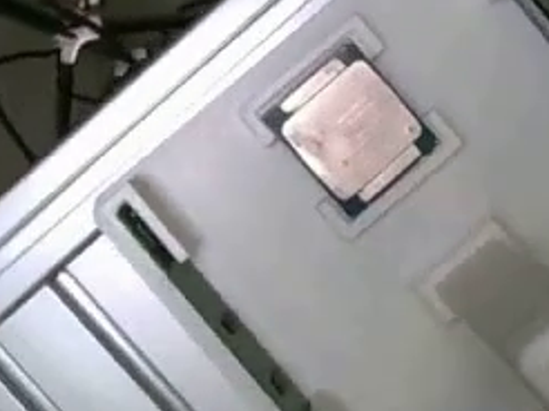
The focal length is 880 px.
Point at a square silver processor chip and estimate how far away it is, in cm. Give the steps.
Location: (349, 126)
Edges: (309, 80), (395, 180)
Apparent size = sqrt((395 - 309)^2 + (180 - 80)^2) = 132 px
Real size: about 5.0 cm
Distance = focal length * real size / apparent size = 880 * 5.0 / 132 = 33.3 cm
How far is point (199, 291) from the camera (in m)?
0.328
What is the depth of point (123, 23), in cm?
86.0
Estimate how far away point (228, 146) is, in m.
0.342
